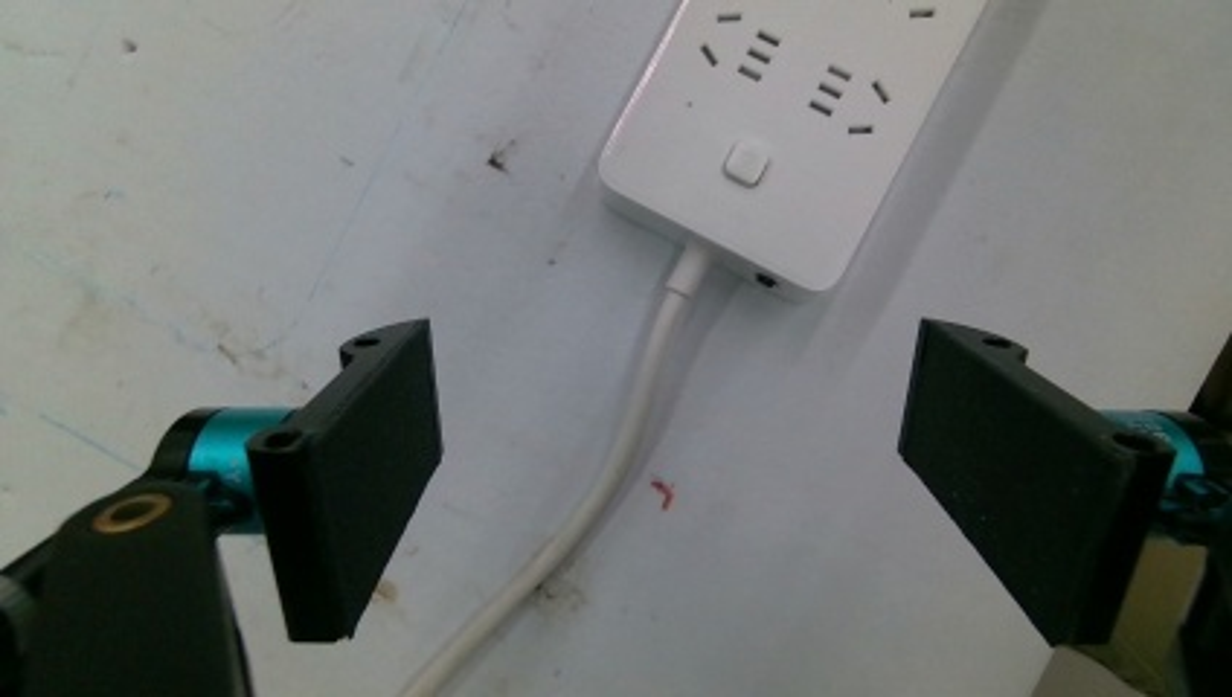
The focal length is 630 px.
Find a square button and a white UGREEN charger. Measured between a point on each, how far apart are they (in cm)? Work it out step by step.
Square button: pixel (745, 164), depth ≈ 20.0 cm
White UGREEN charger: pixel (771, 120), depth ≈ 20.1 cm
Difference in the image plane ≈ 1.7 cm
Depth difference = 20.1 - 20.0 = 0.1 cm
Total distance = √(difference in the image plane² + depth difference²) = √(1.7² + 0.1²) = 1.7 cm
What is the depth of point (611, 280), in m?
0.231
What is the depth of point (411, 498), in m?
0.099
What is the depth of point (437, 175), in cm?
23.7
